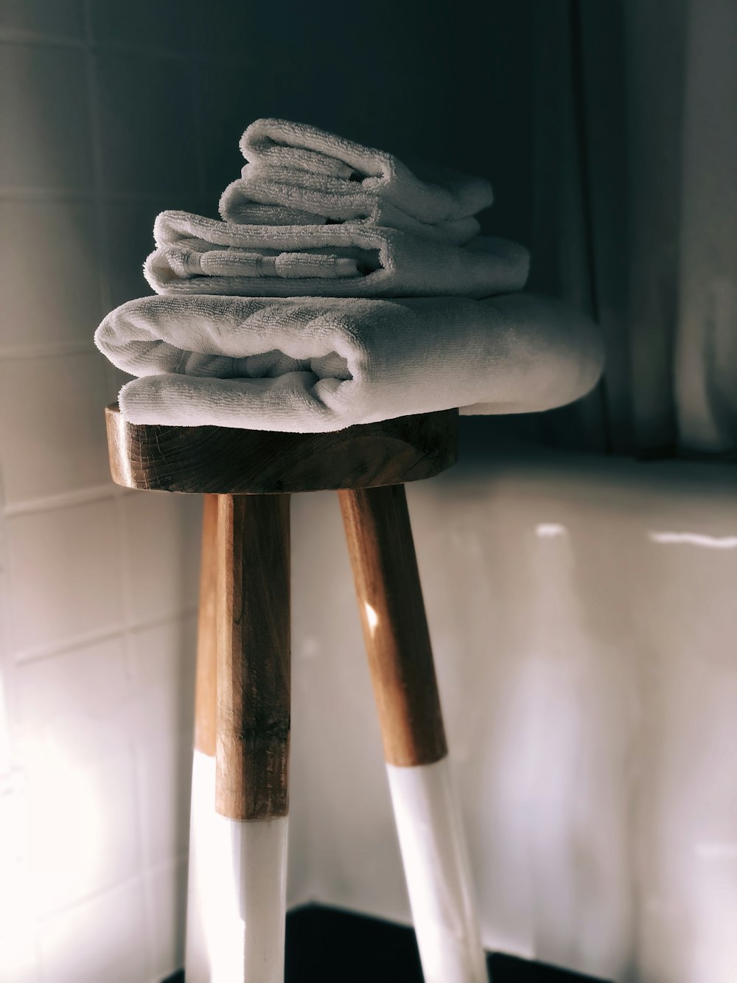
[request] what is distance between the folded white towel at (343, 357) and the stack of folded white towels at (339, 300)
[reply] 0.07 m
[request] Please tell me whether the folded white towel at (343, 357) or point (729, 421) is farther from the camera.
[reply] point (729, 421)
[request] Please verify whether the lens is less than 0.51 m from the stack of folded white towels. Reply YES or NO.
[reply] NO
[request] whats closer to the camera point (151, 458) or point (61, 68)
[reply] point (151, 458)
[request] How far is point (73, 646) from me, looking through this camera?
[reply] 1.47 m
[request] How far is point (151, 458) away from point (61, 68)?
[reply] 0.42 m
